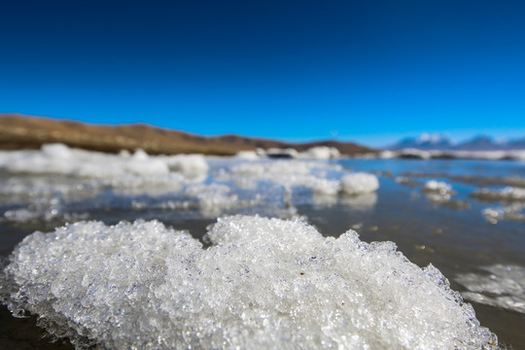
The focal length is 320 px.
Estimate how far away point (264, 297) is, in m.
0.58
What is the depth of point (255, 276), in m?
0.60
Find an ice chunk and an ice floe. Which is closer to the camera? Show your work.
Ice chunk: pixel (188, 163), depth ≈ 241.3 cm
Ice floe: pixel (506, 213), depth ≈ 115.8 cm
Compare the depths: 115.8 < 241.3
Closer: ice floe
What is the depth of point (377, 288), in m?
0.60
